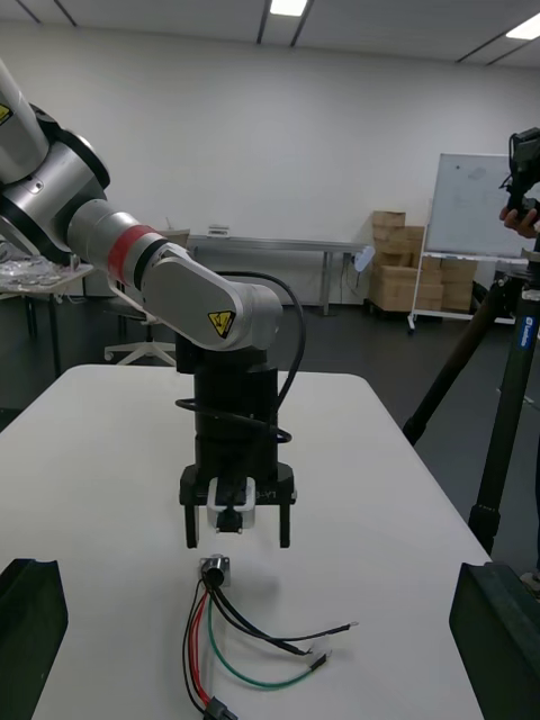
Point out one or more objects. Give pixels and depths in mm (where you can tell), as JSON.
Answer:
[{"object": "wires", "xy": [233, 615]}, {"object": "socket", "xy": [215, 568], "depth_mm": 466}]

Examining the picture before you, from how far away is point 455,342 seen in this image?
4.561 metres

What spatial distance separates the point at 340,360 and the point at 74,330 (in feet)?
8.017

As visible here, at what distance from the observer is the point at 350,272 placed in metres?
5.472

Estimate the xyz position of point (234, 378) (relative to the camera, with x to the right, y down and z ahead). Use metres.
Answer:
(-0.029, 0.017, 0.437)

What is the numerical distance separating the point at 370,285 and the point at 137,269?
534.0 cm

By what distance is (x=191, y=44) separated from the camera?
4643mm

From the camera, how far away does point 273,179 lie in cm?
503.4

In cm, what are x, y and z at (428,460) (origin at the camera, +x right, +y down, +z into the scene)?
(90.4, 54.8, 242.6)

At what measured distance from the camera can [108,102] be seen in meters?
4.767

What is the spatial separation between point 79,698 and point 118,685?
0.100ft

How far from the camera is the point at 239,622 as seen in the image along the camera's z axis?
0.430 meters

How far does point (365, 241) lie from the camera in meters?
5.254

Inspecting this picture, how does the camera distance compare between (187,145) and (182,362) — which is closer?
(182,362)

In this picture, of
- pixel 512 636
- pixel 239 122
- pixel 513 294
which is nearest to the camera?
pixel 512 636

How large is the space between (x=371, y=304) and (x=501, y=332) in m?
1.501

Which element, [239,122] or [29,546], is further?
[239,122]

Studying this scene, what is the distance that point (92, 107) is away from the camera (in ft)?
15.664
